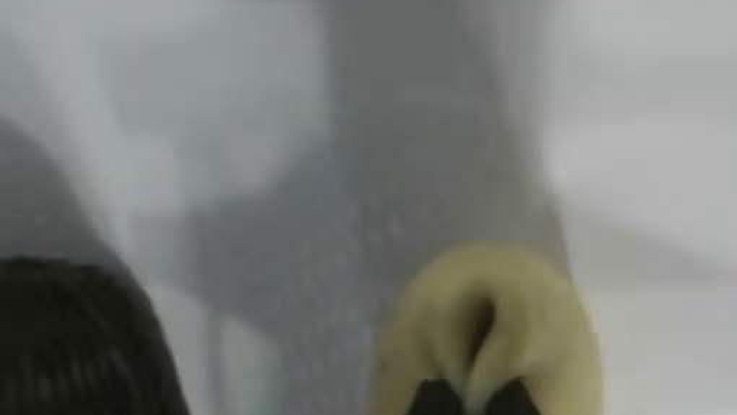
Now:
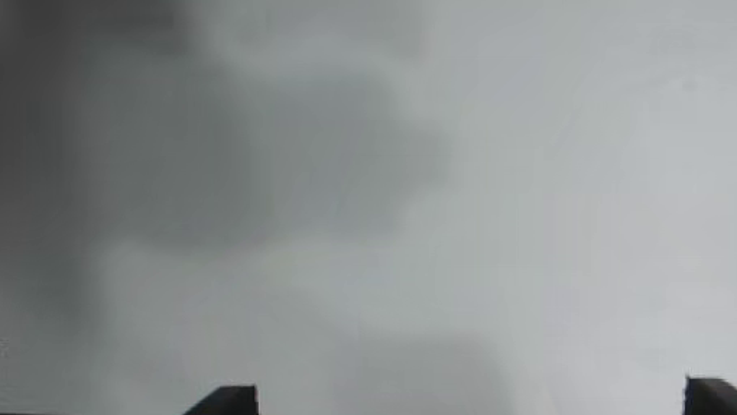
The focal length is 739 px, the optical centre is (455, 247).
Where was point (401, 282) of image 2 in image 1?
out of view
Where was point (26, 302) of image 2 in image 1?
out of view
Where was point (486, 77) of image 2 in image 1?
out of view
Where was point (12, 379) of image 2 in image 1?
out of view
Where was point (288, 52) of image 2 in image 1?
out of view
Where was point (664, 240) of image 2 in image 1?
out of view
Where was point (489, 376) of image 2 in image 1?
out of view
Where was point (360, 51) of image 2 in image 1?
out of view
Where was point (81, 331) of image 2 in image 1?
out of view
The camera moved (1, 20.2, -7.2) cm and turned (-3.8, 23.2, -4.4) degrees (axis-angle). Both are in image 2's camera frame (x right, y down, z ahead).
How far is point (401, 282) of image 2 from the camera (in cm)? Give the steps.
In image 1: out of view, so can't triangulate
Estimated depth ≈ 28.9 cm
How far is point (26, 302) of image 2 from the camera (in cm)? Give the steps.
In image 1: out of view, so can't triangulate
Estimated depth ≈ 29.0 cm
